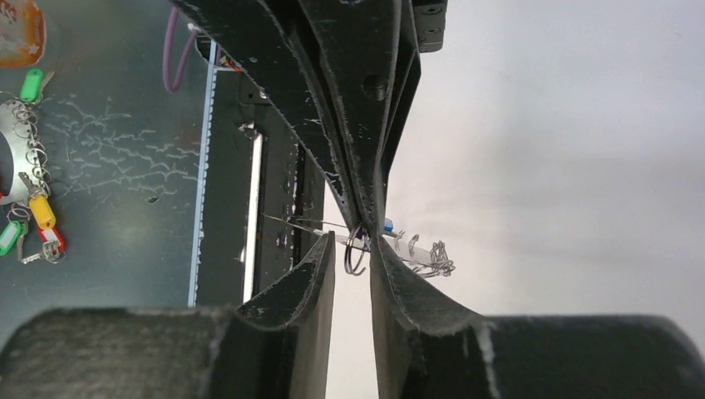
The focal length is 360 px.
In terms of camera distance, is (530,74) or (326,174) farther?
(530,74)

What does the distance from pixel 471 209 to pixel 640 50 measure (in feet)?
1.007

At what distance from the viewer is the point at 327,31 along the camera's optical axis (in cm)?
8.3

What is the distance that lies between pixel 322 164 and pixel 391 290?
5.9cm

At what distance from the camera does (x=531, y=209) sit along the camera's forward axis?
443 millimetres

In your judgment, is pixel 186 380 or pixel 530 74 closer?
pixel 186 380

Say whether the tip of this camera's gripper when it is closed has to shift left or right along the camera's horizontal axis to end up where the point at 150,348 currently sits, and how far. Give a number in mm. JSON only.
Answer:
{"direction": "left", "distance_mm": 16}

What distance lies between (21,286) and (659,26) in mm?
892

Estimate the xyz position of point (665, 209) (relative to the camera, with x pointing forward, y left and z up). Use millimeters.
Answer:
(436, -382, -13)

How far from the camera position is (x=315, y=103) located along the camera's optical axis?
10.9 cm

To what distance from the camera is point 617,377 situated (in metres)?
0.030

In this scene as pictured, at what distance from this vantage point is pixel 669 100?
45.2 cm

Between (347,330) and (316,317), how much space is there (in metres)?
0.391

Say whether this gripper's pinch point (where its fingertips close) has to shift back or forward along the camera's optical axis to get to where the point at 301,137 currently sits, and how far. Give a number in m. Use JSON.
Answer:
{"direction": "back", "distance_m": 0.027}

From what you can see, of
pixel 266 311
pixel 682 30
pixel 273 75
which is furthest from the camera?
pixel 682 30

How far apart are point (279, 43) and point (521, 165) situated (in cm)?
42.7

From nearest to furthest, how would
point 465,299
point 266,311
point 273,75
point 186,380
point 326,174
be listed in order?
1. point 186,380
2. point 266,311
3. point 273,75
4. point 326,174
5. point 465,299

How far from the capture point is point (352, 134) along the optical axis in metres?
0.115

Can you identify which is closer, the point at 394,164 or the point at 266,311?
the point at 266,311

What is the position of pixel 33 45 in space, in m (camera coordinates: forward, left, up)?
(0.468, 0.424, 0.203)

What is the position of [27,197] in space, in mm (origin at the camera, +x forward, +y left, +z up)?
(461, 426, 3)

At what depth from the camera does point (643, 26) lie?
18.29 inches

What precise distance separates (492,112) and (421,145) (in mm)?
102

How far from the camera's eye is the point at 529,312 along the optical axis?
16.91 inches

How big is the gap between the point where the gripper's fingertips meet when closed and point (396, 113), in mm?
58

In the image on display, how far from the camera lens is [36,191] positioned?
1.517 feet

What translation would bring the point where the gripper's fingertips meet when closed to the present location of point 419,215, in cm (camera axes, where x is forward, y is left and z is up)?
(29.9, -8.1, -0.3)
